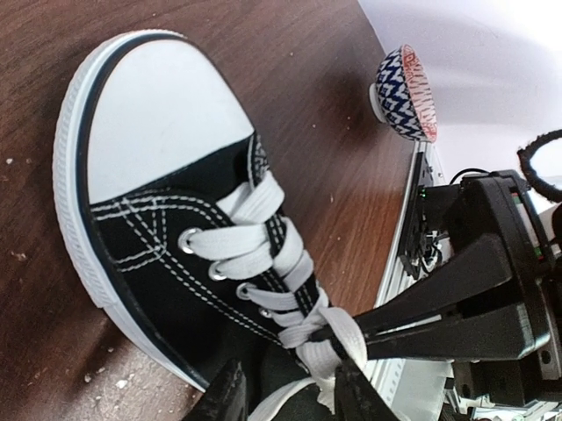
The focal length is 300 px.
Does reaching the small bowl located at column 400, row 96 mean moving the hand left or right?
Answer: Right.
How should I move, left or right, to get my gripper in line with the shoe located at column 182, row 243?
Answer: Left.
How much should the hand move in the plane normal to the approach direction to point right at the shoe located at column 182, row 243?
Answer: Left by 1.4 inches and up by 1.7 inches.
